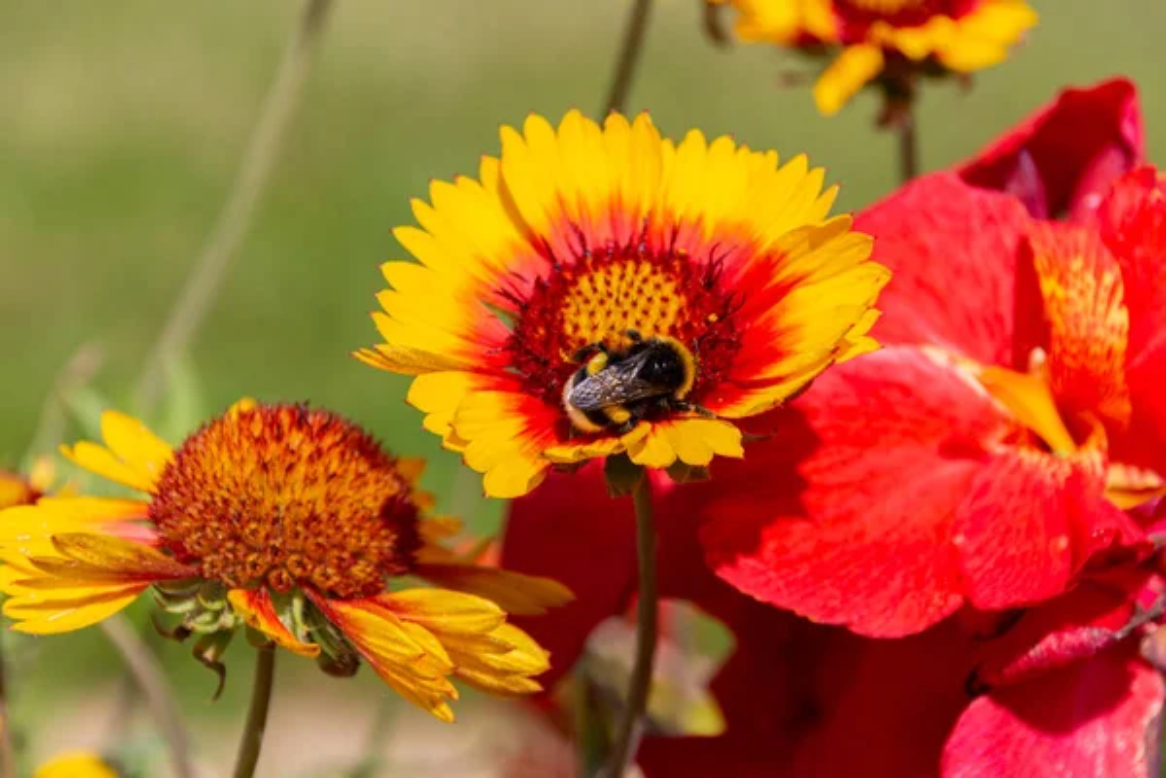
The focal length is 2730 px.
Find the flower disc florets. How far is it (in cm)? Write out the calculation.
Location: (288, 504)
Endpoints: (158, 483), (416, 524)
Apparent span = sqrt((416 - 158)^2 + (524 - 483)^2) = 261 px
Actual span ≈ 3.1 cm
Depth = focal length * actual span / apparent span = 2730 * 3.1 / 261 = 32.4 cm
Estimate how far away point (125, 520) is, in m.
0.331
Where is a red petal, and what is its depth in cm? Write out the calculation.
Location: (859, 496)
Endpoints: (770, 601), (960, 376)
Apparent span = sqrt((960 - 770)^2 + (601 - 376)^2) = 294 px
Actual span ≈ 3.6 cm
Depth = focal length * actual span / apparent span = 2730 * 3.6 / 294 = 33.4 cm
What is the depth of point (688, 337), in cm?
33.0
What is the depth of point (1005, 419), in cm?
35.3
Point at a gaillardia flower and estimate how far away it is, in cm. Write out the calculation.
Location: (618, 298)
Endpoints: (358, 353), (867, 255)
Apparent span = sqrt((867 - 358)^2 + (353 - 255)^2) = 518 px
Actual span ≈ 6.2 cm
Depth = focal length * actual span / apparent span = 2730 * 6.2 / 518 = 32.7 cm
